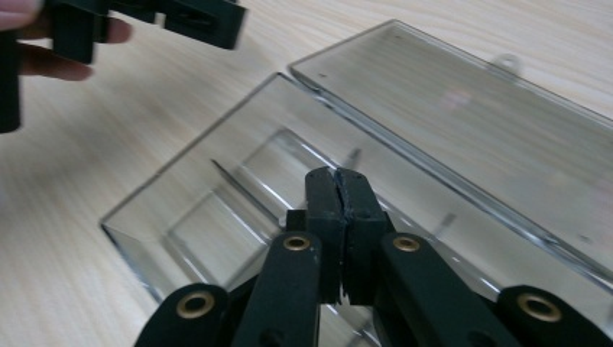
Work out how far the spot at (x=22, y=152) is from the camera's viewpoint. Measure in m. 0.233 m or so.
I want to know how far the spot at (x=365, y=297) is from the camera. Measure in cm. Roughly 7.8 cm.
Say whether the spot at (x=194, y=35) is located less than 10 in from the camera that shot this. Yep.
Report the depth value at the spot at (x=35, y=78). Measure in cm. That's 27.0 cm.
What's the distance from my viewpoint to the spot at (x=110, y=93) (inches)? Approximately 9.9 in.
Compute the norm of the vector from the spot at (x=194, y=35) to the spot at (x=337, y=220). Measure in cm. I'd say 14.2 cm.
